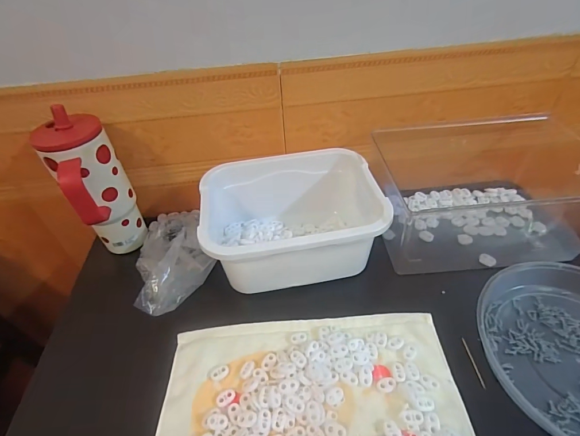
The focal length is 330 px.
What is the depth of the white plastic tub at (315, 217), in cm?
49.2
